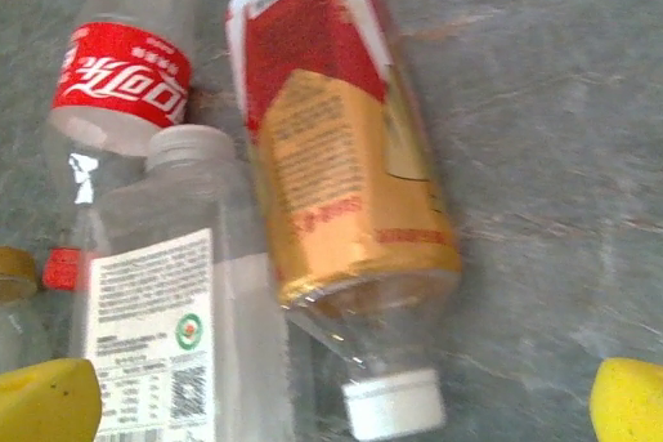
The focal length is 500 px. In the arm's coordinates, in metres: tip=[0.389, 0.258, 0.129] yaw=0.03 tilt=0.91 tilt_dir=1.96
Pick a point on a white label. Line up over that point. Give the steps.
White label: pixel (148, 351)
Spot straight below the gripper: (443, 386)
Offset right in the picture ~ -0.104 m
Offset up in the picture ~ 0.012 m
Picture right, in the arm's axes = (cos(yaw), sin(yaw)) = (cos(0.03), sin(0.03)) = (1.000, 0.030)
Picture up, in the arm's axes = (-sin(yaw), cos(yaw)) = (-0.030, 1.000)
Move = offset right * picture right + offset up * picture up = -0.104 * (1.000, 0.030) + 0.012 * (-0.030, 1.000) = (-0.104, 0.009) m
New position = tip + move = (0.389, 0.258) + (-0.104, 0.009) = (0.285, 0.267) m
Distance to move = sqrt((-0.104)**2 + 0.009**2) = 0.104 m
Already lined up (within 0.02 m)? 0.104 >= 0.02, so no
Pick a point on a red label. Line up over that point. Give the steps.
Red label: pixel (120, 67)
Spot straight below the gripper: (443, 386)
Offset right in the picture ~ -0.138 m
Offset up in the picture ~ 0.141 m
Picture right, in the arm's axes = (cos(yaw), sin(yaw)) = (cos(0.03), sin(0.03)) = (1.000, 0.030)
Picture up, in the arm's axes = (-sin(yaw), cos(yaw)) = (-0.030, 1.000)
Move = offset right * picture right + offset up * picture up = -0.138 * (1.000, 0.030) + 0.141 * (-0.030, 1.000) = (-0.142, 0.137) m
New position = tip + move = (0.389, 0.258) + (-0.142, 0.137) = (0.247, 0.395) m
Distance to move = sqrt((-0.142)**2 + 0.137**2) = 0.197 m
Already lined up (within 0.02 m)? 0.197 >= 0.02, so no
